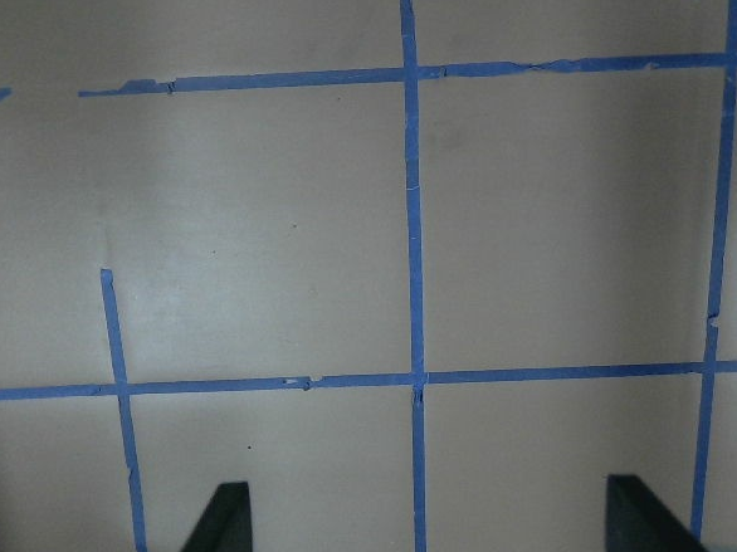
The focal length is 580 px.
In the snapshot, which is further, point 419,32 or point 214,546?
point 419,32

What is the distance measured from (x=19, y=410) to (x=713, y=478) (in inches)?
23.34

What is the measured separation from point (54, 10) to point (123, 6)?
0.170ft

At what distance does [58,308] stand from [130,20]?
0.23 m

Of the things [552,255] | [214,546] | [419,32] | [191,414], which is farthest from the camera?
[191,414]

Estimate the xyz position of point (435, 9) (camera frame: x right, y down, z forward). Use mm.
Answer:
(49, -195, 423)

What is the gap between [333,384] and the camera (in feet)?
1.58

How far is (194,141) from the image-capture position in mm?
448

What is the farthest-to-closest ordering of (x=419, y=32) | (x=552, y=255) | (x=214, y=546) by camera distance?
(x=552, y=255) → (x=419, y=32) → (x=214, y=546)

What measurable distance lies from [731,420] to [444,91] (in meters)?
0.36

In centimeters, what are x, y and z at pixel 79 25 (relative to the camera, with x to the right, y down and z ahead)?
(-21.3, -18.5, 43.4)

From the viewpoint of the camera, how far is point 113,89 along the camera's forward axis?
44.2cm

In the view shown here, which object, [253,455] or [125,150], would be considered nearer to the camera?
[125,150]

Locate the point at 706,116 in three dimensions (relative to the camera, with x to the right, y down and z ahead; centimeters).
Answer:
(25.5, -12.1, 43.0)

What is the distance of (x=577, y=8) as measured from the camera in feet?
1.38

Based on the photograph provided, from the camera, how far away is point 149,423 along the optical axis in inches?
19.48

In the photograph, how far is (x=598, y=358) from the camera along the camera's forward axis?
471mm

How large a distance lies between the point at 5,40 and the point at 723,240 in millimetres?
568

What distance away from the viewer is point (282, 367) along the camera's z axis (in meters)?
0.48

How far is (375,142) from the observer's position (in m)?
0.44

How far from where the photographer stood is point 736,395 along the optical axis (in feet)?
1.55

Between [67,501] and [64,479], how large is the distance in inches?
0.81
